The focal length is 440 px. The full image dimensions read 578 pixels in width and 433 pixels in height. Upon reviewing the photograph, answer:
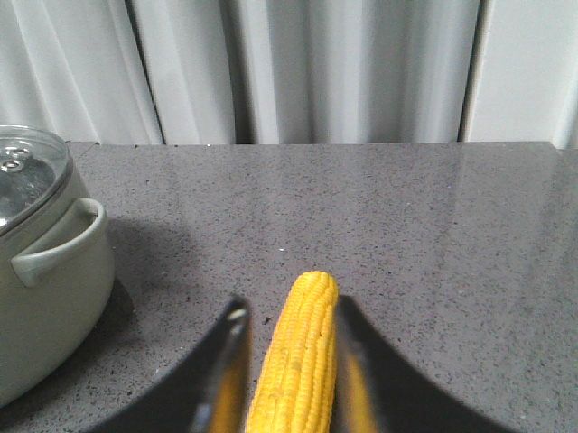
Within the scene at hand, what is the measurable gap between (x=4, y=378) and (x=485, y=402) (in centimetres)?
32.4

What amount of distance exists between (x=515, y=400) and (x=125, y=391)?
0.916ft

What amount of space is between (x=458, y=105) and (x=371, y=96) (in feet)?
0.39

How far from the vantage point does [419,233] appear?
1.533 feet

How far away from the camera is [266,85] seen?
0.63 m

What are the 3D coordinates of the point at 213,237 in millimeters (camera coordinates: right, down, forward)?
(-87, 33, 483)

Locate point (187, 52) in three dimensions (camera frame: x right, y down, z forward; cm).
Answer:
(-14.4, -21.1, 60.6)

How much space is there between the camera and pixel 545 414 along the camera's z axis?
11.78 inches

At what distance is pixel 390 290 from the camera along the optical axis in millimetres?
402

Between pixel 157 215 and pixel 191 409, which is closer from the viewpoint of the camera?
pixel 191 409

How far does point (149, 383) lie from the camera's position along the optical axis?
336 mm

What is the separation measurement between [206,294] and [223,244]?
0.239ft

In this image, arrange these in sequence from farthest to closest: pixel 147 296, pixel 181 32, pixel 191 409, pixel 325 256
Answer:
pixel 181 32, pixel 325 256, pixel 147 296, pixel 191 409

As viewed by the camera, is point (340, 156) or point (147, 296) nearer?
point (147, 296)

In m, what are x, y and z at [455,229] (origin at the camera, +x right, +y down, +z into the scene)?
(0.172, 0.024, 0.470)

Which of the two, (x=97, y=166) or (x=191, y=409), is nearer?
(x=191, y=409)

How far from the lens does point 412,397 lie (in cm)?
6.7

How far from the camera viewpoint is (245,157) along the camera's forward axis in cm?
63.7

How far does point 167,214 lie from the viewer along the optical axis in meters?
0.53

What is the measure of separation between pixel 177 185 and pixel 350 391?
533mm

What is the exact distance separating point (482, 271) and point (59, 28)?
59.9 centimetres

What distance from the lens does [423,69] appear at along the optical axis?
607mm

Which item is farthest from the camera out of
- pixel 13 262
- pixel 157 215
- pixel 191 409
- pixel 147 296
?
pixel 157 215
